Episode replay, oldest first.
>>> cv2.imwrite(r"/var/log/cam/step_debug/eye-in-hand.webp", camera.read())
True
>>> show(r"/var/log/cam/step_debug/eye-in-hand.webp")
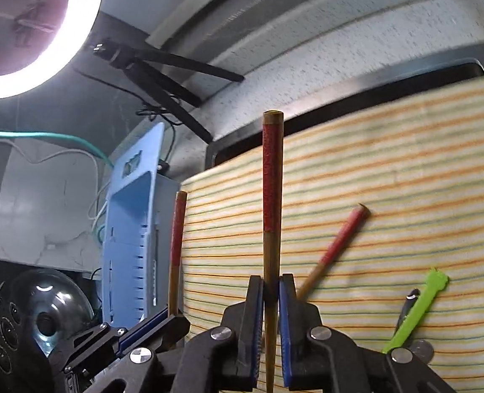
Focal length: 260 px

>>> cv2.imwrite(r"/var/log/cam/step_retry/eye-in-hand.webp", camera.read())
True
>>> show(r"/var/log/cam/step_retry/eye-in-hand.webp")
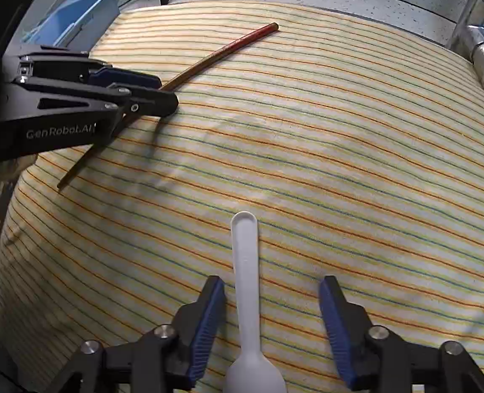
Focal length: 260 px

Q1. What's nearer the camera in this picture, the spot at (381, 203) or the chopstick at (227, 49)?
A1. The spot at (381, 203).

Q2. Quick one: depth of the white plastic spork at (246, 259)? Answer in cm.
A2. 12.5cm.

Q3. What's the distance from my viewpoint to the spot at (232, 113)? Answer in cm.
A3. 16.0cm.

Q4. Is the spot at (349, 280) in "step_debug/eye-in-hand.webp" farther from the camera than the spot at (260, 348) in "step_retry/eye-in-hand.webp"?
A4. Yes.

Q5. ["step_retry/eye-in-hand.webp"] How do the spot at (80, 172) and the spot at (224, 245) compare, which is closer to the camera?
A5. The spot at (224, 245).

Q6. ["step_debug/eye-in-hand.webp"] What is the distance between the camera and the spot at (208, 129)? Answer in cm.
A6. 38.5cm.

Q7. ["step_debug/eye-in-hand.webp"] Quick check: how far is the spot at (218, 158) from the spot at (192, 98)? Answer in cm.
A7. 13.2cm.

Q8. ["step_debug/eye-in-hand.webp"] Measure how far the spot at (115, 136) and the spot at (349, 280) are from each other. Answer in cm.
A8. 55.5cm.

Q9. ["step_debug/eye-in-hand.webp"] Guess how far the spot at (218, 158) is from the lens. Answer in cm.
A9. 34.7cm.

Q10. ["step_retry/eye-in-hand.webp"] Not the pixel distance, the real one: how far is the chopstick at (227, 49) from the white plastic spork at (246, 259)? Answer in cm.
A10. 15.7cm.

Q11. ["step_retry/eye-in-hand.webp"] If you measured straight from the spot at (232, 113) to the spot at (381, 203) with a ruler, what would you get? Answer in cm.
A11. 10.4cm.

